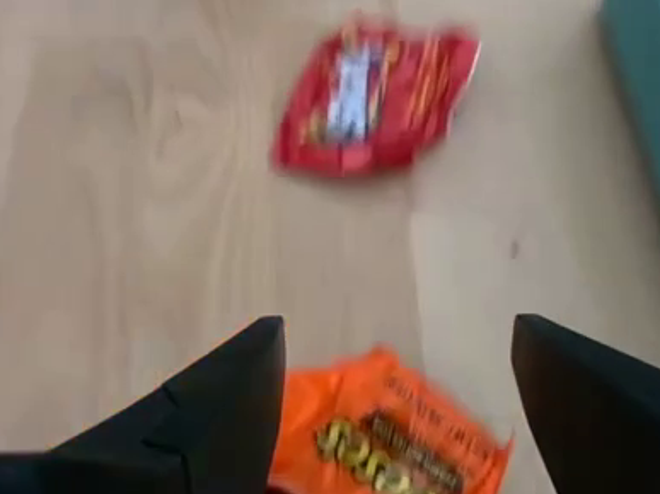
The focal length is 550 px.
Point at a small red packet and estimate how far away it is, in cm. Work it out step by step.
Pixel: (384, 79)
Endpoints: (298, 84), (450, 112)
Span in the image = √((450 − 298)² + (112 − 84)²) = 155 px
Real span ≈ 5.8 cm
Distance = focal length × real span / span in the image = 550 × 5.8 / 155 = 20.6 cm
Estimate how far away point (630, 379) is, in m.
0.078
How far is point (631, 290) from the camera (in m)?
0.194
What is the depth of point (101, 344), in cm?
17.2
